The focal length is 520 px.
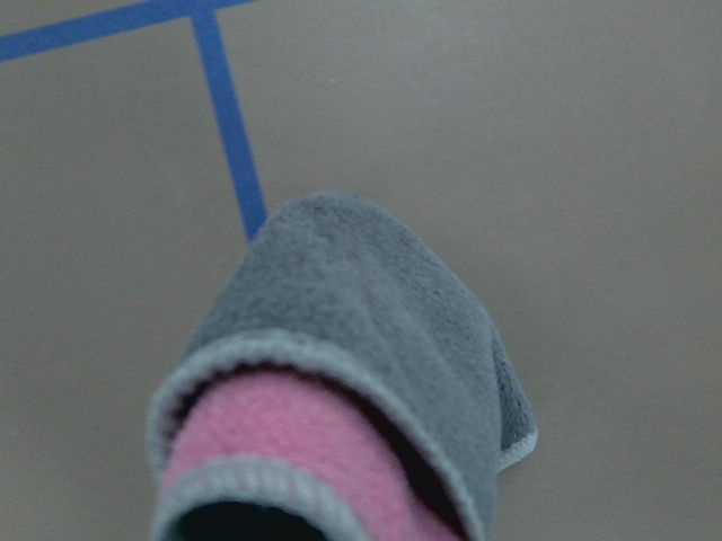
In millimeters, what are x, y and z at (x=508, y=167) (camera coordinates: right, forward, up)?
(58, 207, 40)

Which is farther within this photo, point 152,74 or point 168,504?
point 152,74

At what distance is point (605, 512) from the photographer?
203mm

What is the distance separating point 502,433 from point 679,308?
8.8 cm

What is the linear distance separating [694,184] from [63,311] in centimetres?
25.4

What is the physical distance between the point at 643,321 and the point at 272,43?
7.25 inches

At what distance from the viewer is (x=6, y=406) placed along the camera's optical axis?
7.90 inches

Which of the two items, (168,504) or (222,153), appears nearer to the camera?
(168,504)

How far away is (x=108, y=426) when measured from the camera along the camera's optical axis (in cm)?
20.1

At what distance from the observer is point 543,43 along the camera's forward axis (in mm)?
210

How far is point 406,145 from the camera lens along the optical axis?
207 millimetres

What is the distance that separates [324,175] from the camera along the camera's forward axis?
206mm

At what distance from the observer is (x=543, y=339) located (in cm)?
20.5

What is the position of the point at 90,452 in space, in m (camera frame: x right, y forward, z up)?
(-0.105, 0.200, -0.071)

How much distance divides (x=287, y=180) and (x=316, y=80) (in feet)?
0.137

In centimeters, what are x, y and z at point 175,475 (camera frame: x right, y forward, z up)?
(-3.9, 10.8, -4.3)

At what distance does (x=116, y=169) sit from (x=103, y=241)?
29 millimetres

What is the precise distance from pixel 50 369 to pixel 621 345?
223 millimetres

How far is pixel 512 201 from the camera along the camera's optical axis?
20.7cm

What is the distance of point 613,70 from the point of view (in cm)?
21.0
